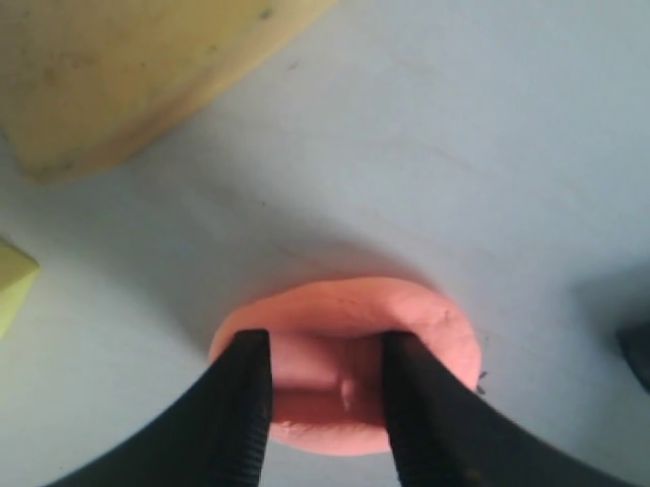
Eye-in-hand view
### Distance of the point at (169, 215) from the lens?
12.7 cm

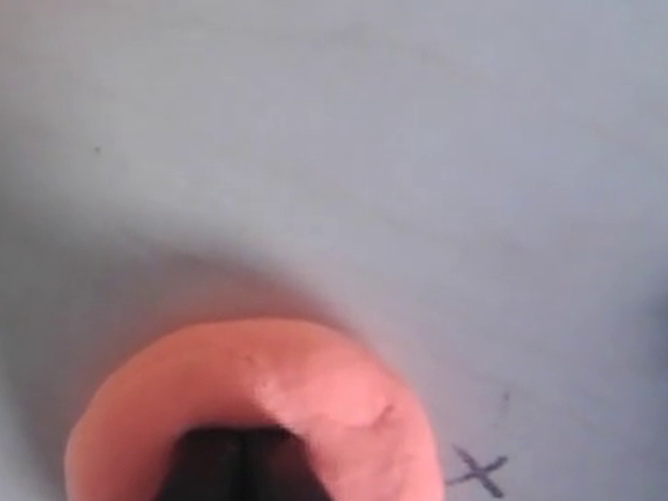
### Distance of the point at (43, 391) from the lens?
12.2 cm

